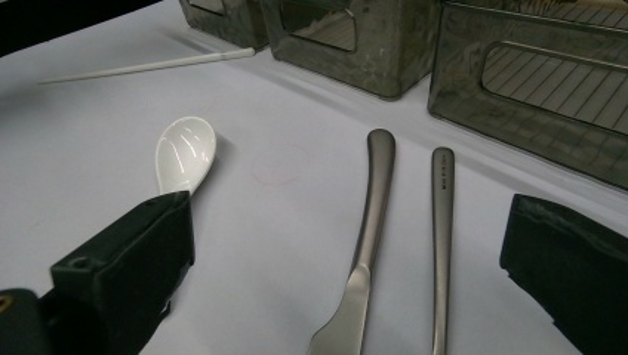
At what distance from the camera does the spot at <18, 119> appear, in centimetres?
About 31.4 cm
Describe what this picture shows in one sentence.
Two black gripper fingers reach over a white surface holding a white spoon, a metal knife, another metal utensil and a thin white stick, with translucent grey bins behind them.
Tell me how far into the scene the metal knife at pixel <373, 194> sits, measured from the camera. (Unit: centimetres)
About 18.2 cm
The spot at <245, 127> or the spot at <439, 70>: which one is nearer the camera?
The spot at <439, 70>
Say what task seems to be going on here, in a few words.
Sorting utensils into bins
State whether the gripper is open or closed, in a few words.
The gripper is open
Find the distance between the white ceramic spoon at pixel <184, 148> and the camera. (Unit: centimetres)
About 21.8 cm
